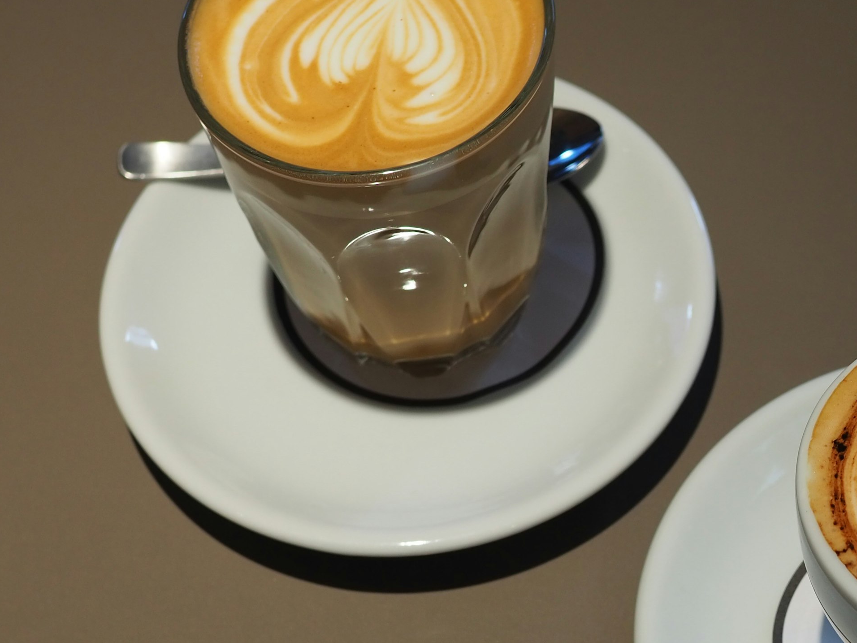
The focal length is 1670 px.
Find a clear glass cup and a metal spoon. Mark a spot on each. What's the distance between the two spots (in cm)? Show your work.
Clear glass cup: pixel (402, 219), depth ≈ 38.1 cm
Metal spoon: pixel (206, 165), depth ≈ 44.6 cm
Gap across the image ≈ 6.7 cm
Depth gap = 44.6 - 38.1 = 6.5 cm
Total distance = √(gap across the image² + depth gap²) = √(6.7² + 6.5²) = 9.3 cm
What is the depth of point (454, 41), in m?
0.400
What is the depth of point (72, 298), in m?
0.465
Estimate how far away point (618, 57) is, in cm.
50.5
